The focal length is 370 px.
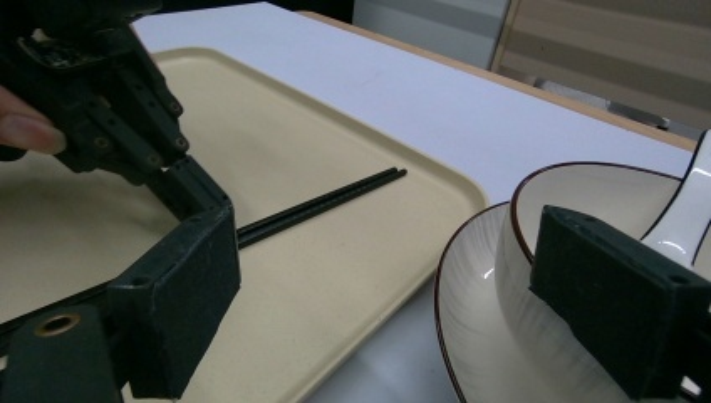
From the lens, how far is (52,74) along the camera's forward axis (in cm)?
15.2

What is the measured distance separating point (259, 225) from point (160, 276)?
0.15m

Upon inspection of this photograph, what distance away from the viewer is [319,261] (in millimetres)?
193

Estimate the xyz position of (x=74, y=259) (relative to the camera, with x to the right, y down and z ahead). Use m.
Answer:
(-0.141, 0.029, 0.182)

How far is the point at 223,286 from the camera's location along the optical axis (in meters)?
0.09

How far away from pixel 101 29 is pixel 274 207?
0.12 meters

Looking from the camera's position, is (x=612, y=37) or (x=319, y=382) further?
(x=612, y=37)

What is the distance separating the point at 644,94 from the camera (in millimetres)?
1145

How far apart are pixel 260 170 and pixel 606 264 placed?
0.710 ft

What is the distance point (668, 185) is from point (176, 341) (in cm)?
19.1

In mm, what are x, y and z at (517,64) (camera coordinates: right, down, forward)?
(623, -523, 1391)

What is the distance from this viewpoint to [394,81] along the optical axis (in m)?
0.41

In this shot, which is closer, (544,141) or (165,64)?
(544,141)

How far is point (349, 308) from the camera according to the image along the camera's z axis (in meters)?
0.17

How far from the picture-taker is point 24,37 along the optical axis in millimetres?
148

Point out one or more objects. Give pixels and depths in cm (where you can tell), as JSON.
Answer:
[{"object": "chopsticks", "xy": [336, 197], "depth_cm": 23.3}, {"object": "tray", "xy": [352, 277], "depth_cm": 18.5}, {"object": "bowl", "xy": [579, 202]}]

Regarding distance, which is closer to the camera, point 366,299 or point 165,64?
point 366,299

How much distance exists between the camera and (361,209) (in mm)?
228
